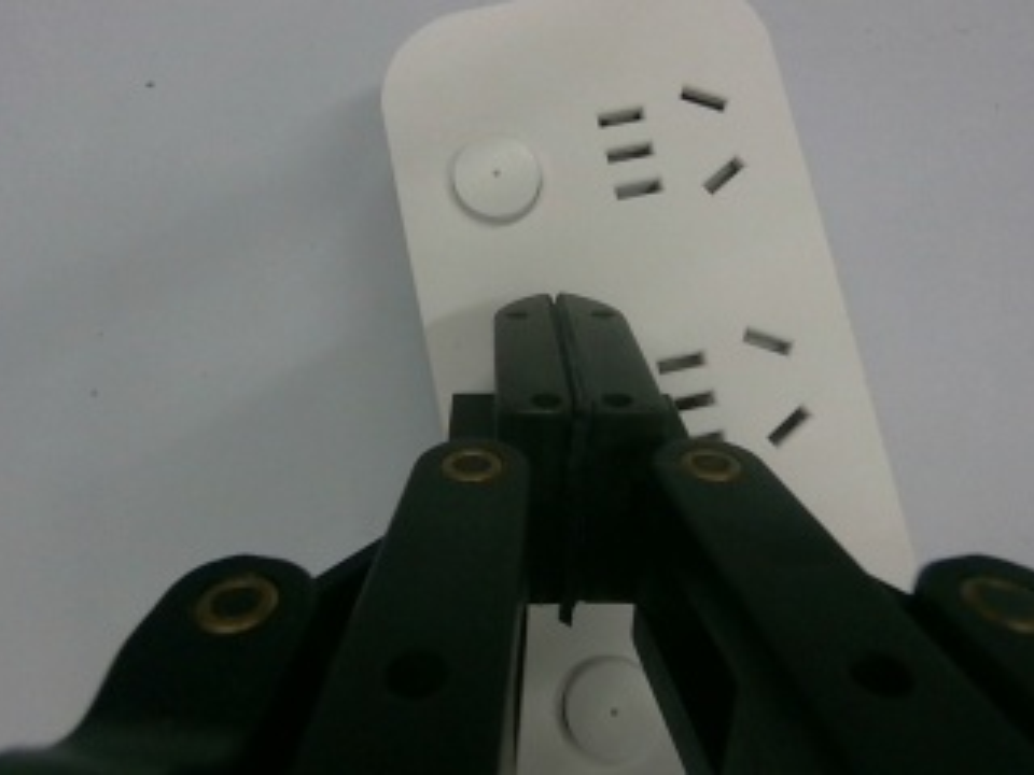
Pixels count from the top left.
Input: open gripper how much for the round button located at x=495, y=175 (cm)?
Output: 1.5 centimeters
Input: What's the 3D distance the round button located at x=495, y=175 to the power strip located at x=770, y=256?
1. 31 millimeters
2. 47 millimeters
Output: 2.
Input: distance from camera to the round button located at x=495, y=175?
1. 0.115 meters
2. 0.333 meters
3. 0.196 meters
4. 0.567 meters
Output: 1.
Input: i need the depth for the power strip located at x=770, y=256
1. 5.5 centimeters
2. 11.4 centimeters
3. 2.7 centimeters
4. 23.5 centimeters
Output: 2.
